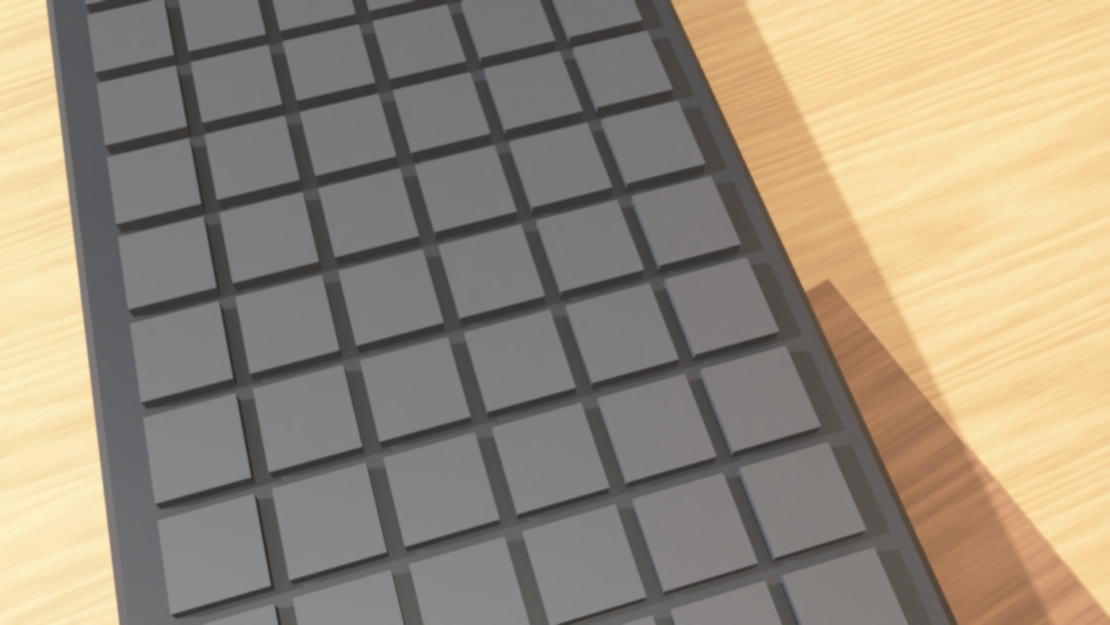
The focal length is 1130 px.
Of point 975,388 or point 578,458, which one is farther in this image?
point 975,388

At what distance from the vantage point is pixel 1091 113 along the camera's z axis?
246 millimetres

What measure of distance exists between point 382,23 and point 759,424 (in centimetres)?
11.5

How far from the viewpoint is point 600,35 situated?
0.774 feet

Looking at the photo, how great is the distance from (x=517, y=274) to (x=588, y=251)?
14 mm

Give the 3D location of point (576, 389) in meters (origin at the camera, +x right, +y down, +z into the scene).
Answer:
(0.004, 0.014, 0.200)

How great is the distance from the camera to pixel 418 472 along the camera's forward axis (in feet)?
0.621

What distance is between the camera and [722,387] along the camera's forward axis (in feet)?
0.645

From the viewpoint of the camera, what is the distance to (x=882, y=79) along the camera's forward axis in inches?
9.85

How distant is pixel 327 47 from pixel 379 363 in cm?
7.4

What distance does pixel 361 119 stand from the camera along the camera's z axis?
224 mm

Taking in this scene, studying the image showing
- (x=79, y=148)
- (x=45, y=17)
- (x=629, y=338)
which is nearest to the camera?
(x=629, y=338)

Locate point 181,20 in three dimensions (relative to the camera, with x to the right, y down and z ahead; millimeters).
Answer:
(-79, -62, 240)

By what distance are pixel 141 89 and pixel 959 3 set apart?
182 millimetres

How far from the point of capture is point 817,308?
8.77 inches

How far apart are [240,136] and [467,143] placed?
1.75 inches

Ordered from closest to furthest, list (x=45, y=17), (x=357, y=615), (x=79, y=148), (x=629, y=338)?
(x=357, y=615), (x=629, y=338), (x=79, y=148), (x=45, y=17)

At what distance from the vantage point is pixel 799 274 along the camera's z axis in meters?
0.227

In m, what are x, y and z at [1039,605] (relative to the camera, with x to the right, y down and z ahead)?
(0.084, 0.051, 0.196)

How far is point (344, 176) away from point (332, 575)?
3.09 inches

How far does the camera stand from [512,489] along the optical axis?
18.8 centimetres

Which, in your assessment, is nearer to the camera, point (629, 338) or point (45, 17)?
point (629, 338)
